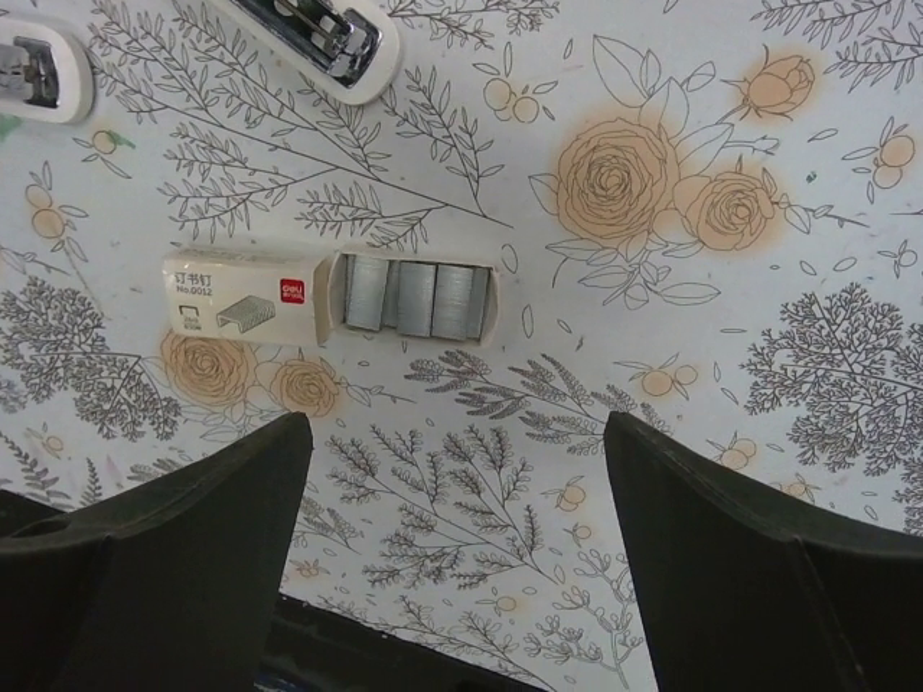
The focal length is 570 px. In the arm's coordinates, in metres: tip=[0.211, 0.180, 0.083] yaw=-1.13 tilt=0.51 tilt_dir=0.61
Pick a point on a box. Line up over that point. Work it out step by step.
Box: pixel (245, 296)
Spot straight below the gripper: (475, 341)
Gap right in the image ≈ -0.080 m
Gap up in the image ≈ 0.019 m
Image right, in the arm's axes = (cos(yaw), sin(yaw)) = (cos(-1.13), sin(-1.13)) = (0.427, -0.904)
Image up, in the arm's axes = (-sin(yaw), cos(yaw)) = (0.904, 0.427)
Move = gap right × image right + gap up × image up = -0.080 × (0.427, -0.904) + 0.019 × (0.904, 0.427) = (-0.017, 0.080) m
Target = tip + move = (0.211, 0.180) + (-0.017, 0.080) = (0.194, 0.260) m
Length of the move = √((-0.017)² + 0.080²) = 0.082 m
Lined up before moving (within 0.02 m)? 0.082 ≥ 0.02, so no
